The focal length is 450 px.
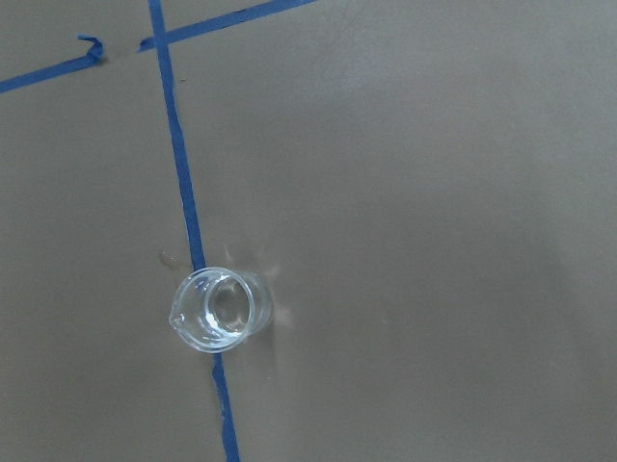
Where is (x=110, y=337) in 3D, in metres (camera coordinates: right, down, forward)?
(-0.149, 0.081, 0.332)

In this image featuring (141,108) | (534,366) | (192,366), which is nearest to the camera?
(534,366)

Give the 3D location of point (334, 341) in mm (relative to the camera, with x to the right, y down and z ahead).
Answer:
(17, 78, 310)

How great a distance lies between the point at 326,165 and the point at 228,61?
0.111m

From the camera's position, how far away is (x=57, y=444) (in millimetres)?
330

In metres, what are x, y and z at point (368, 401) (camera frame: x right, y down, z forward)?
(0.040, 0.117, 0.303)

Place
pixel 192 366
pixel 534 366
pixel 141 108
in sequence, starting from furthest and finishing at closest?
pixel 141 108
pixel 192 366
pixel 534 366

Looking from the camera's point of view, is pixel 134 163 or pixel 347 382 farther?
pixel 134 163

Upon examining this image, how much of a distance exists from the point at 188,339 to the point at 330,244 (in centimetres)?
11.4

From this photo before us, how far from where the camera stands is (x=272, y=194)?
0.325 m

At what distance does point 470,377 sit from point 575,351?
0.223ft

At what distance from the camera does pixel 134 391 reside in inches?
12.84

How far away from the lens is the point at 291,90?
12.98 inches

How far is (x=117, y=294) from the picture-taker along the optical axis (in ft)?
1.098

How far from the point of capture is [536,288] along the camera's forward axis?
29.4 centimetres

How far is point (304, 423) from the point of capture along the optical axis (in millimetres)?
307

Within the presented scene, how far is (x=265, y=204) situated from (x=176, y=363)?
0.132 metres

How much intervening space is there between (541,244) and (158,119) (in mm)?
290

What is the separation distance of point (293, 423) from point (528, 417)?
6.10 inches

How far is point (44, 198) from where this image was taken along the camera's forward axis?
13.78 inches

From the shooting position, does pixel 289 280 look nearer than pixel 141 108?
Yes

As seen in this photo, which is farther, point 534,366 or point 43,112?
point 43,112

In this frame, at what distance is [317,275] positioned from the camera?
315mm
